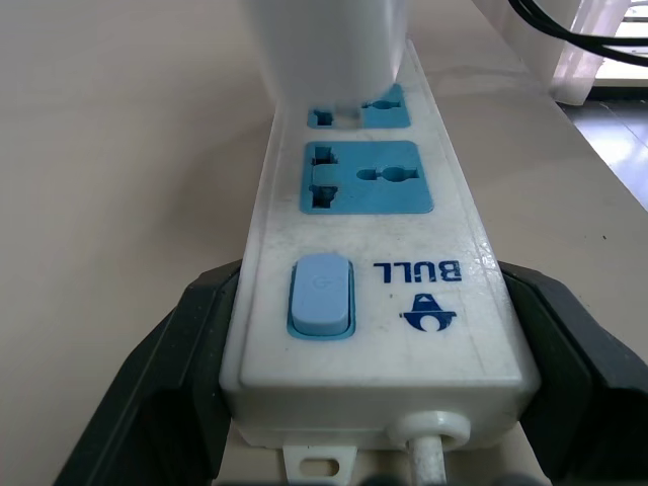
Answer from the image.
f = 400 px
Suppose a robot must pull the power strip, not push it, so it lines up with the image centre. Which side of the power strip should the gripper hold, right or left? Left.
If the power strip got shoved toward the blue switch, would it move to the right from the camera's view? No.
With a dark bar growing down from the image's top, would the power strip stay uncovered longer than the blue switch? Yes.
